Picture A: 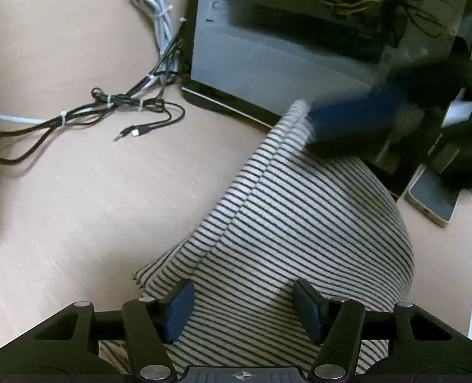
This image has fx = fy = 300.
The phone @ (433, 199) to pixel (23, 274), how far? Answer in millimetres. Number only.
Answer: 462
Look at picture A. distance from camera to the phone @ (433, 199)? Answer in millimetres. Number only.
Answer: 331
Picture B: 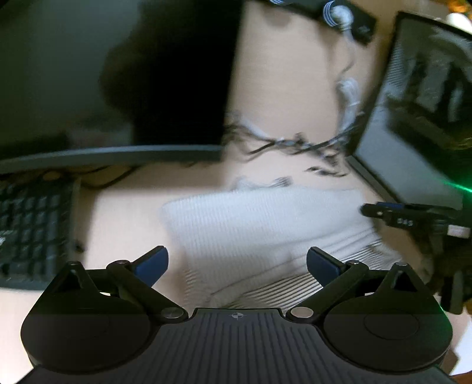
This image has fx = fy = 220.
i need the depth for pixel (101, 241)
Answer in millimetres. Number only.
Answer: 223
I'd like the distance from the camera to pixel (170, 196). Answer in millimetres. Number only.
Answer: 305
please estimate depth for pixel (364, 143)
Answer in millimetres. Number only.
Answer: 442
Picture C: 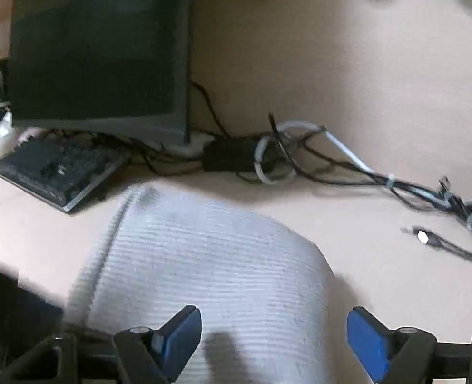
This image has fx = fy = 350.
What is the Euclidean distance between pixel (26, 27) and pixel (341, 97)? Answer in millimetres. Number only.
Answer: 703
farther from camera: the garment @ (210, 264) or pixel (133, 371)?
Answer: garment @ (210, 264)
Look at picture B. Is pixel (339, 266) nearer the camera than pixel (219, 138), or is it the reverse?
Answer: pixel (339, 266)
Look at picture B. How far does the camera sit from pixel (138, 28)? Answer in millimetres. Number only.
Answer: 137
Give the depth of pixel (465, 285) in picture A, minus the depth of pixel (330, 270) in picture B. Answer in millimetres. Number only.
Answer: 134
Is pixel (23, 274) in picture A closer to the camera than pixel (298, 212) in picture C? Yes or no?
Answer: Yes.
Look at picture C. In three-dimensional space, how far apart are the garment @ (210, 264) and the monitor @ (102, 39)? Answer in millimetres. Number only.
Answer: 420
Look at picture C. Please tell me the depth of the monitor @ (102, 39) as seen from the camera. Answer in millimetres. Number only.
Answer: 457
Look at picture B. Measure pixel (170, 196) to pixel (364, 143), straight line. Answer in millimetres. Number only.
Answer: 429
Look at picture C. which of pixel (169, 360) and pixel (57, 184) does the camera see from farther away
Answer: pixel (57, 184)
